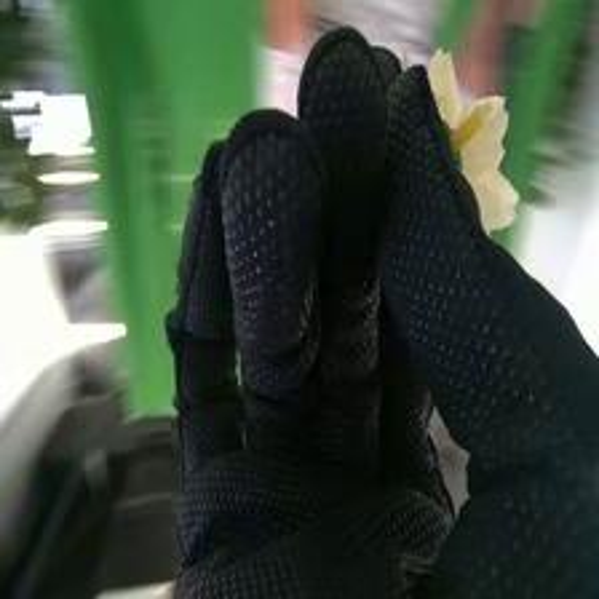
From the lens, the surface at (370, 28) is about 632 millimetres away.
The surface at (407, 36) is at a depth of 654 millimetres.
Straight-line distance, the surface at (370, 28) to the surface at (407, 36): 89 millimetres.
